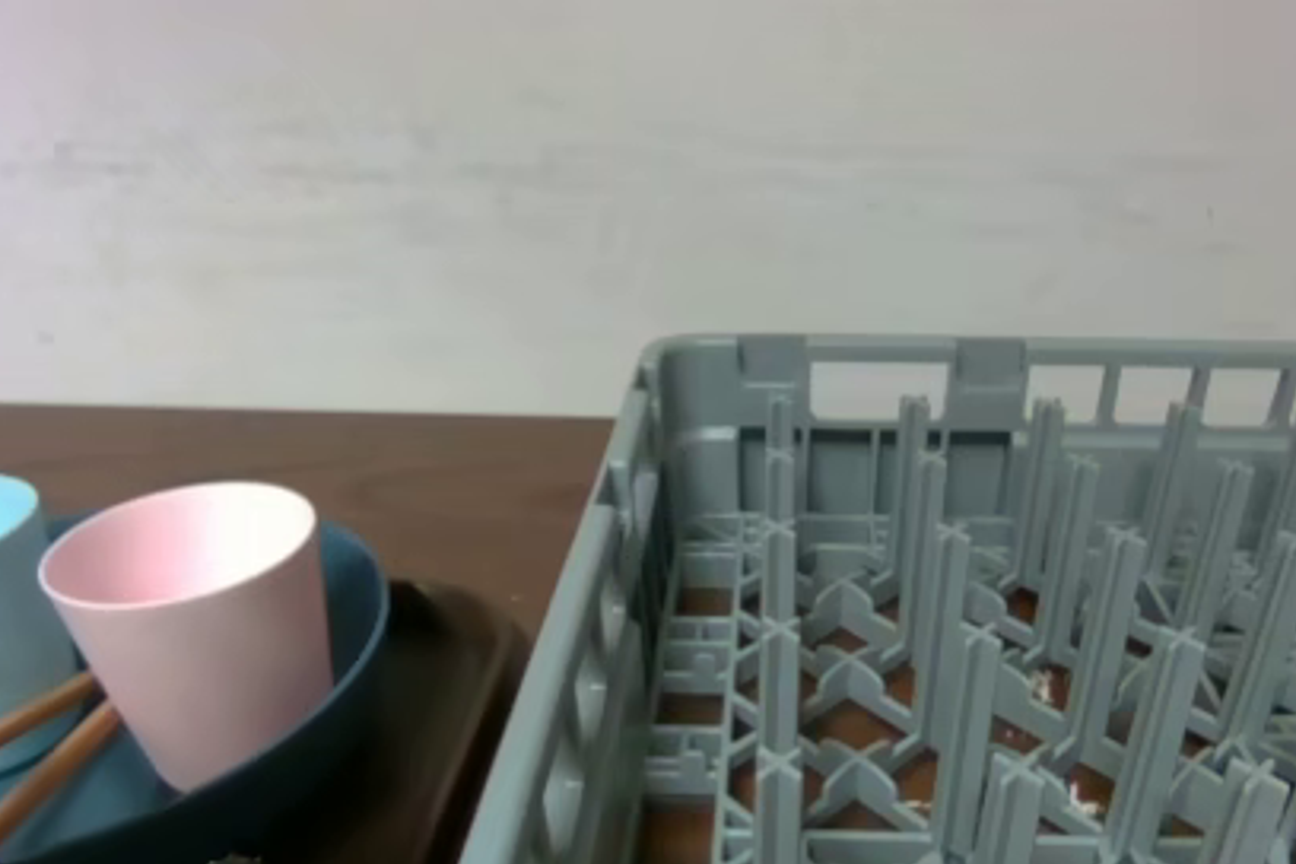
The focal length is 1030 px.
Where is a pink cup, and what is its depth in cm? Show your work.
Location: (182, 605)
Endpoints: (101, 678), (317, 551)
Size in pixels = sqrt((317 - 101)^2 + (678 - 551)^2) = 251 px
Real size ≈ 6.9 cm
Distance from the camera = focal length * real size / size in pixels = 1030 * 6.9 / 251 = 28.3 cm
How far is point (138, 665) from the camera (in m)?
0.29
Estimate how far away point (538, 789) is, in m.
0.22
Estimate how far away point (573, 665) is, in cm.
25.2
